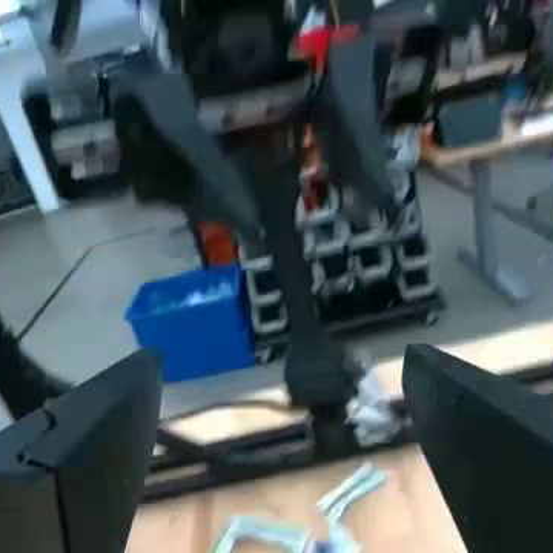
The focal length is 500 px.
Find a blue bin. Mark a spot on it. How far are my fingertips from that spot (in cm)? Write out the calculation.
Where the fingertips would meet: pixel (280, 364), depth ≈ 10.9 cm
Blue bin: pixel (197, 335), depth ≈ 231.9 cm
Forward = object depth − fingertip depth = 231.9 − 10.9 = 221.0 cm
Right of the fingertips ≈ -17.3 cm
Down from the fingertips ≈ 24.2 cm
Total distance = √(forward² + right² + down²) = √(221.0² + (-17.3)² + 24.2²) = 223.0 cm
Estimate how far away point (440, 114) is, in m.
2.008
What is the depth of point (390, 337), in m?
2.284
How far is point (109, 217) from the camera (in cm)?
565.3
